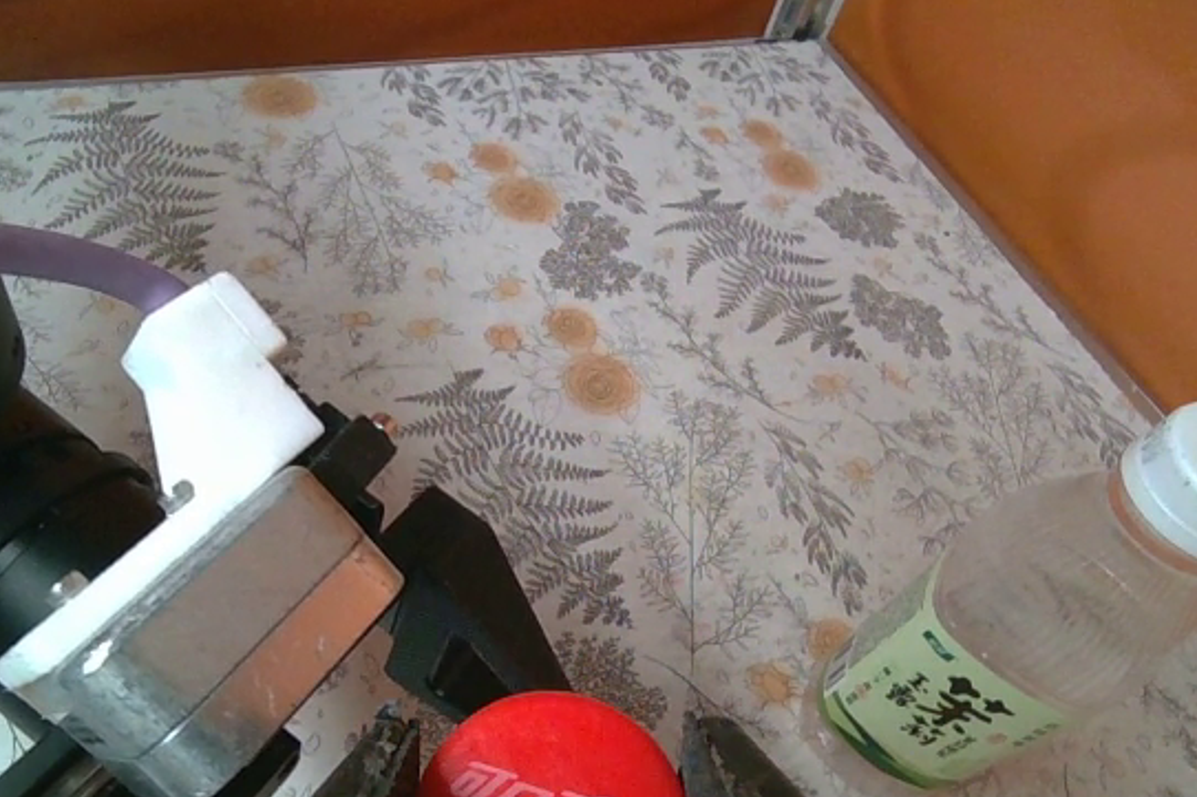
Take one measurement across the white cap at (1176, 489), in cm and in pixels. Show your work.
Real size ~ 3.3 cm
Edge pixels: (1176, 411), (1176, 546)
Size in the image = 546 - 411 = 135 px
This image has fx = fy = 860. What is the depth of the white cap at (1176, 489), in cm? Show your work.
Depth = focal length * real size / size in the image = 860 * 3.3 / 135 = 21.0 cm
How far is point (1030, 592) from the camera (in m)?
0.242
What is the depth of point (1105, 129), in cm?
54.1
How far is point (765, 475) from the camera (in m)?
0.437
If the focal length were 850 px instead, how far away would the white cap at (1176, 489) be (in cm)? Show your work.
Depth = focal length * real size / size in the image = 850 * 3.3 / 135 = 20.8 cm
